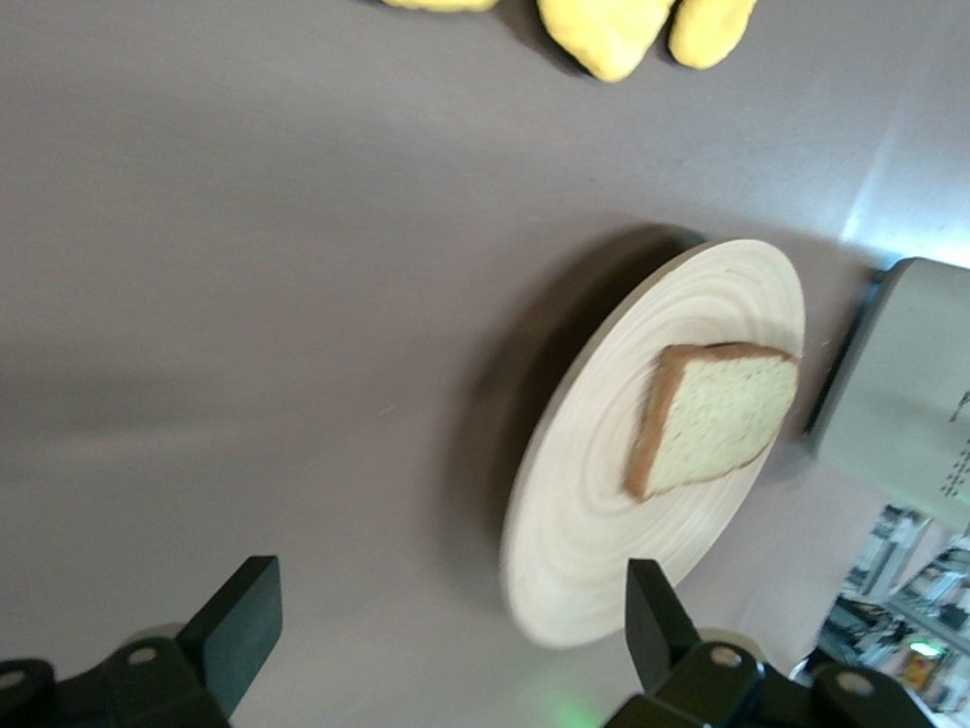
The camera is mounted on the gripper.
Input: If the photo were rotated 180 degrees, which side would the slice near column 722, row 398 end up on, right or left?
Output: left
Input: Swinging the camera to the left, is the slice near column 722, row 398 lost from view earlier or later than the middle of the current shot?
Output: earlier
